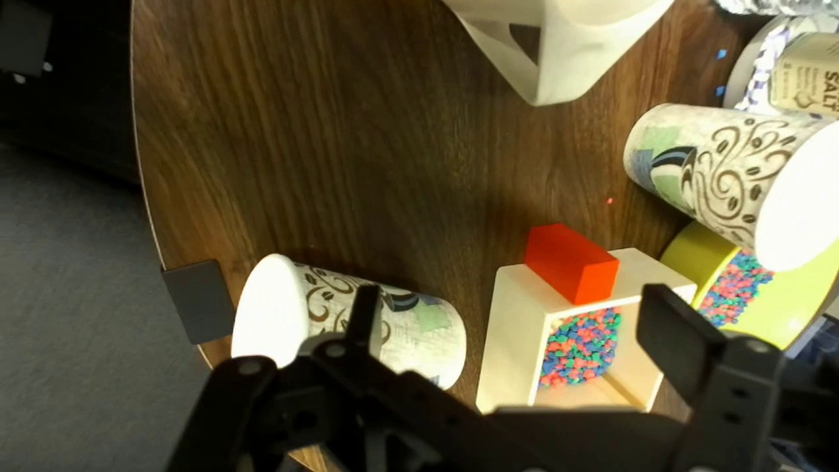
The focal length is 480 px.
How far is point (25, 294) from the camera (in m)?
0.738
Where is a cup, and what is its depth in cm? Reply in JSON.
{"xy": [741, 168], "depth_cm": 26.3}
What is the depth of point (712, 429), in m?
0.080
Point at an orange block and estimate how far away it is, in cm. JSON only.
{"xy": [569, 261], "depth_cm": 31.1}
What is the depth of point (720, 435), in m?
0.078
